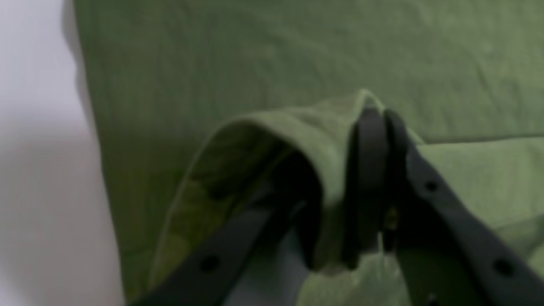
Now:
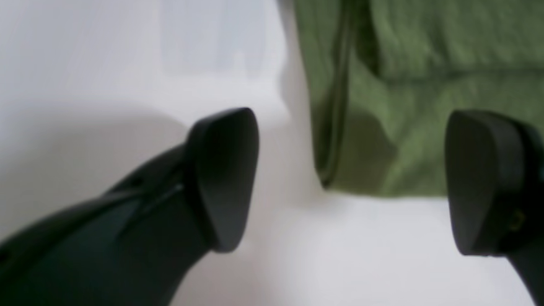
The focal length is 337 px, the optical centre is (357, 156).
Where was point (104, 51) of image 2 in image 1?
out of view
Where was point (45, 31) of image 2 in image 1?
out of view
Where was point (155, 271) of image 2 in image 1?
on the gripper
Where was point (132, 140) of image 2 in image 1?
out of view
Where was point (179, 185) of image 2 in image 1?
on the gripper
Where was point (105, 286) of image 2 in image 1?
on the gripper
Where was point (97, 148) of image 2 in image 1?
out of view
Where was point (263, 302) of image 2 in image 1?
out of view
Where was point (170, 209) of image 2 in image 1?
on the gripper
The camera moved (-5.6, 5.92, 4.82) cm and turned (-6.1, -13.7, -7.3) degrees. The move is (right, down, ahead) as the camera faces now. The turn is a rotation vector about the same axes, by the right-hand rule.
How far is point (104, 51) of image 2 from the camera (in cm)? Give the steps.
Match in image 1: out of view, so can't triangulate
Depth ≈ 14.9 cm
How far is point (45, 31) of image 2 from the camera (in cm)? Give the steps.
Match in image 1: out of view, so can't triangulate
Depth ≈ 14.9 cm
